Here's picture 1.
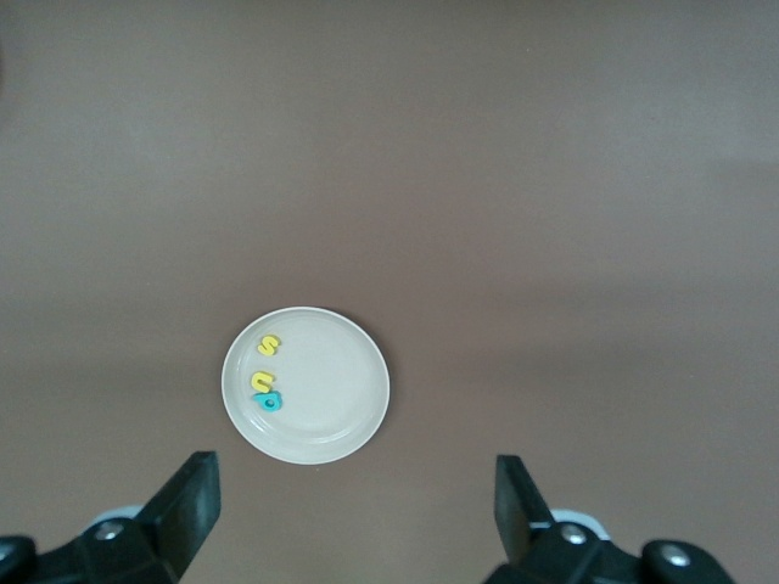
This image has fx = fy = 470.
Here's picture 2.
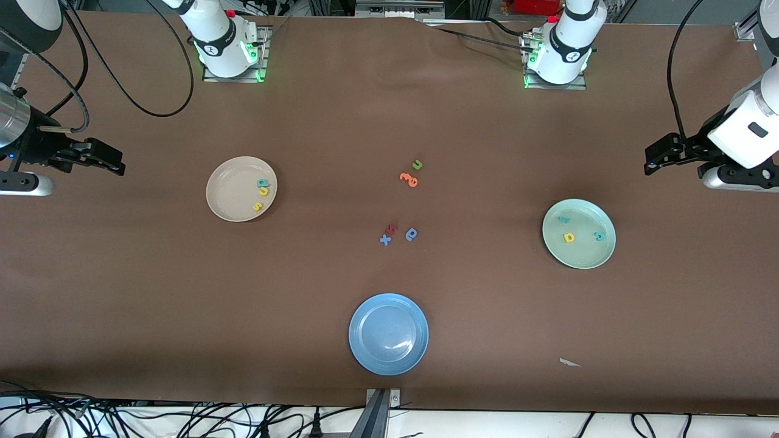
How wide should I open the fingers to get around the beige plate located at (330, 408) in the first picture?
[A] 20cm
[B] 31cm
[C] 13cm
[A]
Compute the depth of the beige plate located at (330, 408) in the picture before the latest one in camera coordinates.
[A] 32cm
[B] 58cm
[B]
